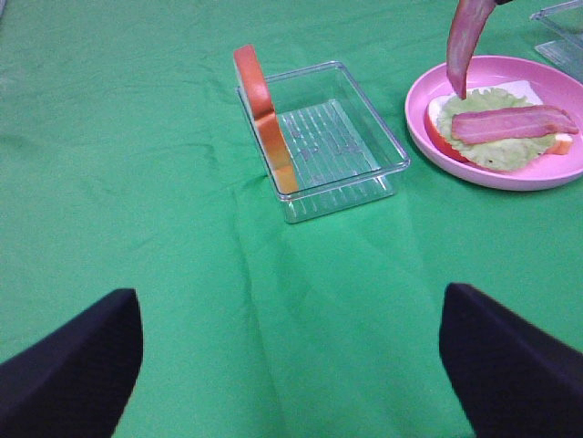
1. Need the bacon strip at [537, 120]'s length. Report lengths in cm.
~12.8 cm
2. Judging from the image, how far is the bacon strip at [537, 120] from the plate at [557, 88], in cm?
~9.5 cm
